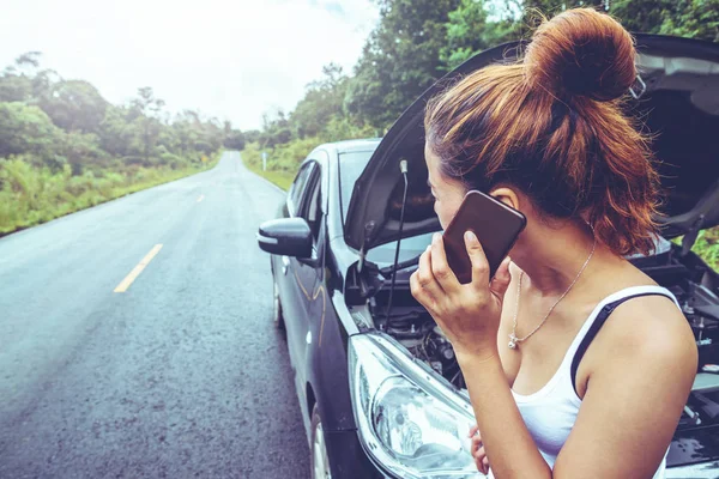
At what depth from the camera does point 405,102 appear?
10539mm

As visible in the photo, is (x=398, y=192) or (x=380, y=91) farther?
(x=380, y=91)

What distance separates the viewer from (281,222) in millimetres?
2484

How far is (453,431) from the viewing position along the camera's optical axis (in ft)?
4.45

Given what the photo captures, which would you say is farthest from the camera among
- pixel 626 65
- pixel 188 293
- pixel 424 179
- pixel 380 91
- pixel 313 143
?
pixel 313 143

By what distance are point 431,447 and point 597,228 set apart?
81 centimetres

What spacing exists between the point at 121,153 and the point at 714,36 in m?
46.4

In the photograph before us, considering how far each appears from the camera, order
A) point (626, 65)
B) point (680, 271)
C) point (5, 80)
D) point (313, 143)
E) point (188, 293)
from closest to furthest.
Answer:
point (626, 65)
point (680, 271)
point (188, 293)
point (313, 143)
point (5, 80)

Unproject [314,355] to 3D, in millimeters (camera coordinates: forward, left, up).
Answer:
(2018, 205, -529)

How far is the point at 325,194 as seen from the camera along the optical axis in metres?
2.65

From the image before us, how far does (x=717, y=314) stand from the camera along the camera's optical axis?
84.7 inches

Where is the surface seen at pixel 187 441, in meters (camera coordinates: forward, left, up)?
(2.67, 1.04, -1.22)

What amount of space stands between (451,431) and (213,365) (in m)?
2.70

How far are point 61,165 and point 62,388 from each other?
91.8 ft

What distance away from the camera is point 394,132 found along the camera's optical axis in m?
1.67

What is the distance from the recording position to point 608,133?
2.99 feet

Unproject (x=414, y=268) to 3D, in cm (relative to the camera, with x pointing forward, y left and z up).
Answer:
(223, -28, -15)

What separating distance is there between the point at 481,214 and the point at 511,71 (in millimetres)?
331

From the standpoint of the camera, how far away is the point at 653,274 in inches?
91.7

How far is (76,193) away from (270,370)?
1628 cm

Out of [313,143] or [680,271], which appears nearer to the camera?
[680,271]

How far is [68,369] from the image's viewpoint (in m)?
3.52
